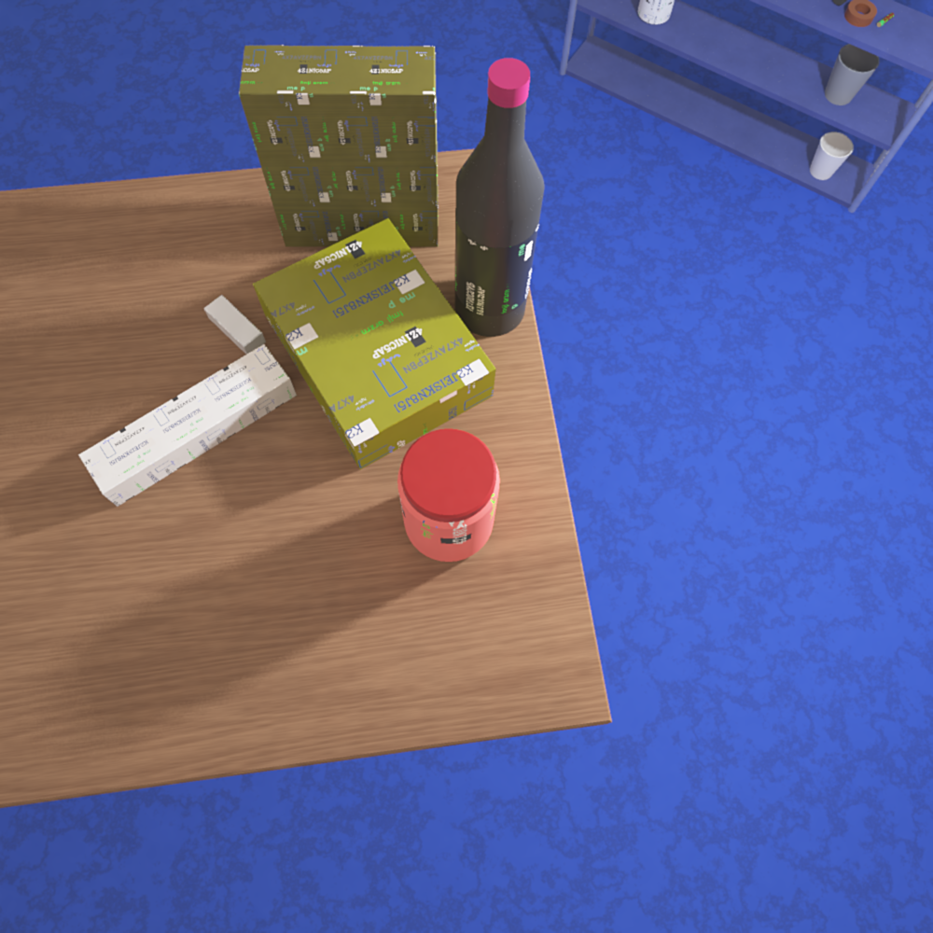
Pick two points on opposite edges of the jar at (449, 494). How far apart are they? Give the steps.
Actual span ≈ 8.0 cm
Endpoints: (399, 494), (497, 494)
Apparent span = 497 - 399 = 98 px
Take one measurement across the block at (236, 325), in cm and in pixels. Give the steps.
Actual span ≈ 6.9 cm
Endpoints: (211, 302), (258, 347)
Apparent span = sqrt((258 - 211)^2 + (347 - 302)^2) = 65 px
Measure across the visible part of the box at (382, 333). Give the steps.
Actual span ≈ 16.0 cm
Endpoints: (305, 381), (443, 296)
Apparent span = sqrt((443 - 305)^2 + (381 - 296)^2) = 162 px
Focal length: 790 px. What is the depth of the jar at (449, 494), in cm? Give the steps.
Depth = focal length * actual span / apparent span = 790 * 8.0 / 98 = 64.5 cm
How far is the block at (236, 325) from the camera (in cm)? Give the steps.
Depth = focal length * actual span / apparent span = 790 * 6.9 / 65 = 83.9 cm
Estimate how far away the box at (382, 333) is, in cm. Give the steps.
Depth = focal length * actual span / apparent span = 790 * 16.0 / 162 = 78.0 cm
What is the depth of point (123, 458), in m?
0.741
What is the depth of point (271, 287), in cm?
78.6
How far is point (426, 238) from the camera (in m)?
0.865
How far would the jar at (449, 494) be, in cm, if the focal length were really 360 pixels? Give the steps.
Depth = focal length * actual span / apparent span = 360 * 8.0 / 98 = 29.4 cm
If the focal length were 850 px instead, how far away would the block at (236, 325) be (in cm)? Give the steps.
Depth = focal length * actual span / apparent span = 850 * 6.9 / 65 = 90.2 cm
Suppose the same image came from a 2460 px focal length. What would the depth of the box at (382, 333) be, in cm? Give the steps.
Depth = focal length * actual span / apparent span = 2460 * 16.0 / 162 = 243.0 cm
